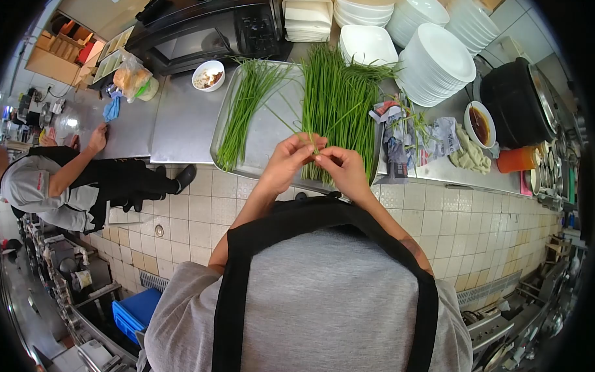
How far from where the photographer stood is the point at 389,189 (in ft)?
4.505

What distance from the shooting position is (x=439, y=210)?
1.365 m

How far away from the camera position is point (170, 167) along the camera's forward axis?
56.76 inches

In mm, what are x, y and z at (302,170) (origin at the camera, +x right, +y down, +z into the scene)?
(12, -40, 516)

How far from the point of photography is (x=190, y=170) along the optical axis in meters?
1.408

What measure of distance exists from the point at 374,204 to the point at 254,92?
436 mm

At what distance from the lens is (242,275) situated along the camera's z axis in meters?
0.191

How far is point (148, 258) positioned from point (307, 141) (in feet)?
6.624

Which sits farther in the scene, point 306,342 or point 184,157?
point 184,157

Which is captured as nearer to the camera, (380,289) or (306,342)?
(306,342)

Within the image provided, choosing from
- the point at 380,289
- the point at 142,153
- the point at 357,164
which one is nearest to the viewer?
the point at 380,289

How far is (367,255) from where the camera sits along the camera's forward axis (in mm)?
213

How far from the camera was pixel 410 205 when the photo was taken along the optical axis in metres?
1.383

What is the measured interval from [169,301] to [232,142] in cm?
42.5

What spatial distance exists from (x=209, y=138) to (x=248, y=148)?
0.427ft

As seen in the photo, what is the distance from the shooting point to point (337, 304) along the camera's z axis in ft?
0.566

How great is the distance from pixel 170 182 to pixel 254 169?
1.275 m

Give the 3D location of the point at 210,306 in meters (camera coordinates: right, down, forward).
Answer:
(-0.086, 0.121, 0.160)

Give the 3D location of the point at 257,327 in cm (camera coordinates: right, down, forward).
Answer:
(-3.5, 12.9, 14.8)

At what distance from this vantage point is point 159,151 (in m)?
0.545

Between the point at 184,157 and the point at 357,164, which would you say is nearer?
the point at 357,164

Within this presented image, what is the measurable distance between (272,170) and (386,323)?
28.9 centimetres

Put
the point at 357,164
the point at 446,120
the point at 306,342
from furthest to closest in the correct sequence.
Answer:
the point at 446,120 → the point at 357,164 → the point at 306,342
